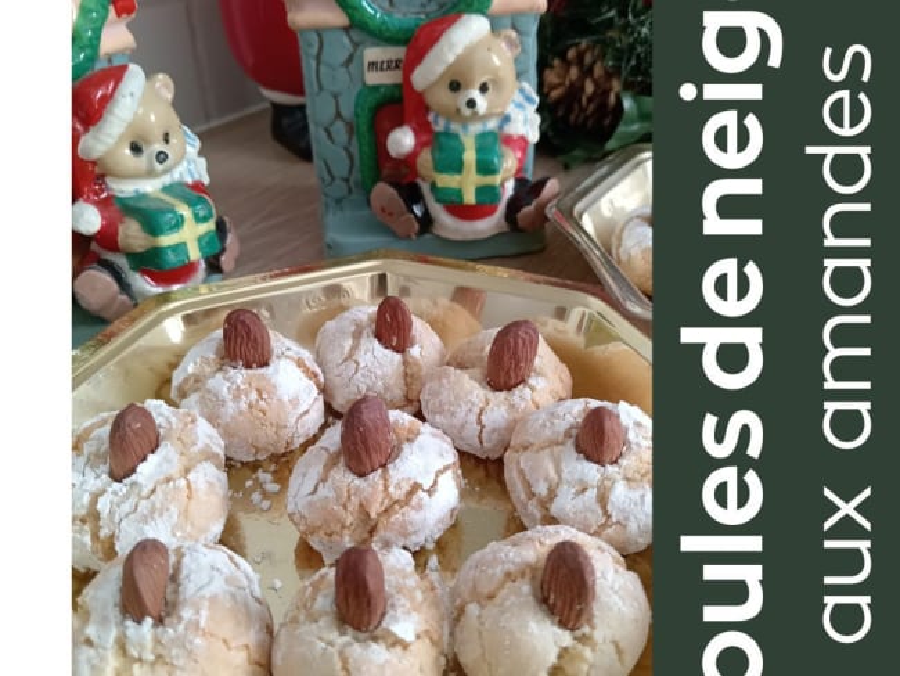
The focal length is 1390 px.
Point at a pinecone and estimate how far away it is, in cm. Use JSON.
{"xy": [583, 90], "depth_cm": 57.5}
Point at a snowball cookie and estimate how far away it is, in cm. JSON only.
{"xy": [144, 481], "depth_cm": 38.0}
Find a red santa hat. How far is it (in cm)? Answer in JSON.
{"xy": [99, 132], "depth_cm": 44.9}
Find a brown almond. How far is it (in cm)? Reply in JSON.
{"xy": [568, 583], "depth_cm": 34.4}
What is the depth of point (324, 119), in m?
0.523
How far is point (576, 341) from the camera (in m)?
0.444
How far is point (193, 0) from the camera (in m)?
0.597
